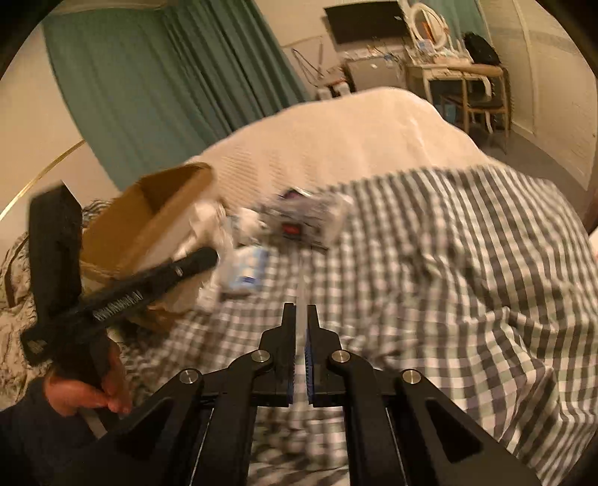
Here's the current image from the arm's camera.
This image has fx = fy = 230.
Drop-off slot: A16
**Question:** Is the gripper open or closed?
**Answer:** The gripper looks nearly closed, with just a narrow gap between its fingers.

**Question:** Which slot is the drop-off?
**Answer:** Slot A16.

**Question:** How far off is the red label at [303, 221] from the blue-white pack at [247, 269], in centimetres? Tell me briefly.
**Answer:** Approximately 9.6cm.

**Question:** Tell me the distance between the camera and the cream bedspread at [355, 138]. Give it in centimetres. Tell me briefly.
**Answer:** About 42.1cm.

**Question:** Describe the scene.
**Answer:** A black gripper points at a bed with a checked cover and a cream cloth behind it. An open cardboard box and a few small packages sit on the left side of the bed. Green curtains, a dark screen and a dressing table with a mirror are in the background.

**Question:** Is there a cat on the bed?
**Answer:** No, there isn't.

